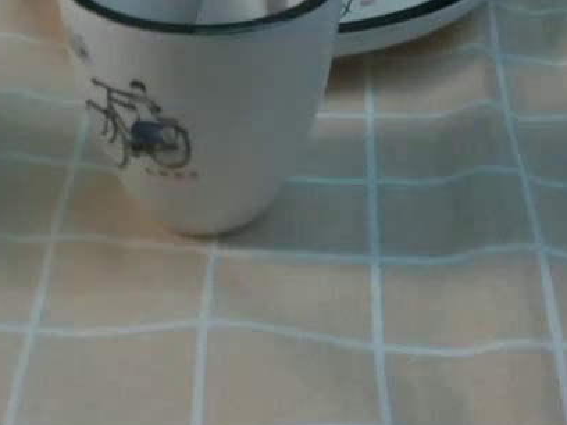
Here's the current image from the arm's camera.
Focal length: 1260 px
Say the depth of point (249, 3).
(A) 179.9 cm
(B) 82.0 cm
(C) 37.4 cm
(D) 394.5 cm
C
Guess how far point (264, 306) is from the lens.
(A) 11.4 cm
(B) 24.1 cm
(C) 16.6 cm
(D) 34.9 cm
D
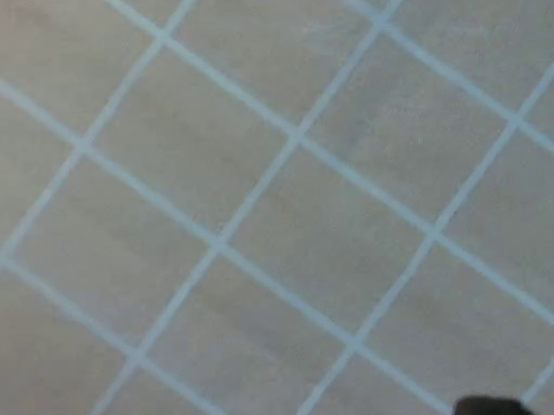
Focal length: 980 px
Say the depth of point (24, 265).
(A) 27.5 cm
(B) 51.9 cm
A
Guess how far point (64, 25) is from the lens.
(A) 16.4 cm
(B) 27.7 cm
B
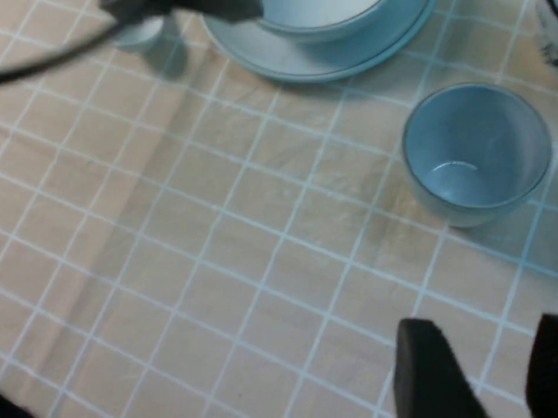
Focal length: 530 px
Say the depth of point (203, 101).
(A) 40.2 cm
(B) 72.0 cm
A
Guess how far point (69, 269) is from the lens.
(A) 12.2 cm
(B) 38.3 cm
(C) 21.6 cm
B
